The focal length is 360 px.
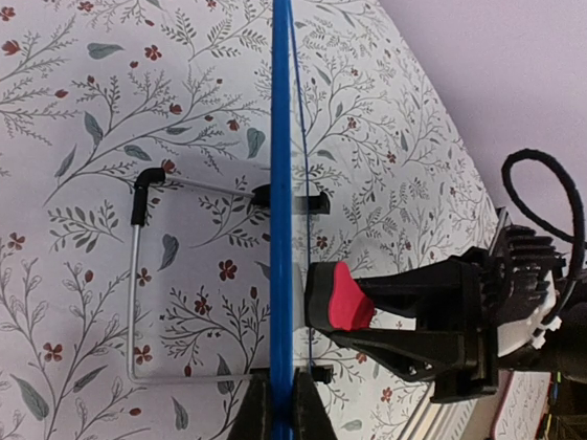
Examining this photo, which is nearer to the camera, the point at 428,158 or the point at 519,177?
the point at 428,158

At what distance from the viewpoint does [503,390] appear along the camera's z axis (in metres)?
0.528

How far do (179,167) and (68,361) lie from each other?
0.167 metres

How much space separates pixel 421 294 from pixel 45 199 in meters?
0.259

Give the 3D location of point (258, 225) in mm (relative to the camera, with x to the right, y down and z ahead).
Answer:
(-29, 5, 302)

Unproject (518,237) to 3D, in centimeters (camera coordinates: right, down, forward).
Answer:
(10.0, 0.8, 13.7)

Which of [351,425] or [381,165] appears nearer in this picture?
[351,425]

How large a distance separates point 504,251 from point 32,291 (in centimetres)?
26.9

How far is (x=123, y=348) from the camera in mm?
213

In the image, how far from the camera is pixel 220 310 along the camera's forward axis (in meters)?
0.263

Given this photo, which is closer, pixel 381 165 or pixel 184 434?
pixel 184 434

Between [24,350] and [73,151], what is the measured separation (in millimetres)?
142

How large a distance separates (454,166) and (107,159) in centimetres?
53.4

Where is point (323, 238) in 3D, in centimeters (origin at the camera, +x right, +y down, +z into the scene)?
(2.9, 1.8, 34.3)

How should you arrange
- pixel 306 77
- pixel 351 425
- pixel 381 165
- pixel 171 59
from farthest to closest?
1. pixel 381 165
2. pixel 306 77
3. pixel 351 425
4. pixel 171 59

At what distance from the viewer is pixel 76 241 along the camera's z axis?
0.209 m

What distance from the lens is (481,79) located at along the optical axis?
1.904 ft

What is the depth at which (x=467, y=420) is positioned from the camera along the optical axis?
0.435 meters

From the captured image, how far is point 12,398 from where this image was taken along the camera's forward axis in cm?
15.7

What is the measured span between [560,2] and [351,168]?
496 millimetres

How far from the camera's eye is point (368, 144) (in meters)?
0.425

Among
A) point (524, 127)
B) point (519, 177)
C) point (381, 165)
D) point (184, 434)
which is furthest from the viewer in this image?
point (519, 177)

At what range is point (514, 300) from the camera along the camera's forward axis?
13.8 centimetres
